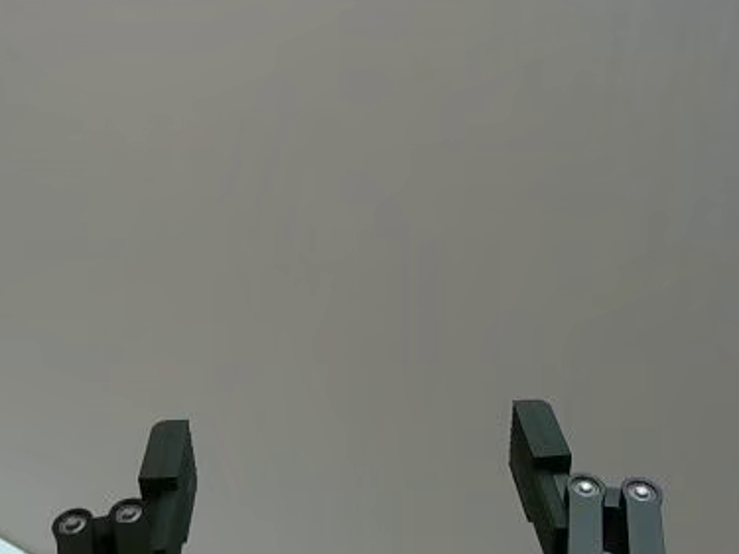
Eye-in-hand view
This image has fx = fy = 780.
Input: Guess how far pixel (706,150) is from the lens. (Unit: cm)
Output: 27.4 centimetres
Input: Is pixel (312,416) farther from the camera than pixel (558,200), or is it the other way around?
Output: pixel (312,416)
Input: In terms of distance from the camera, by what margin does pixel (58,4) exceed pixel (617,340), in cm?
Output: 11.4 centimetres
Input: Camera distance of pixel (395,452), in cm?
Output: 33.9 centimetres
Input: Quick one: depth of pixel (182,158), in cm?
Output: 37.9 centimetres
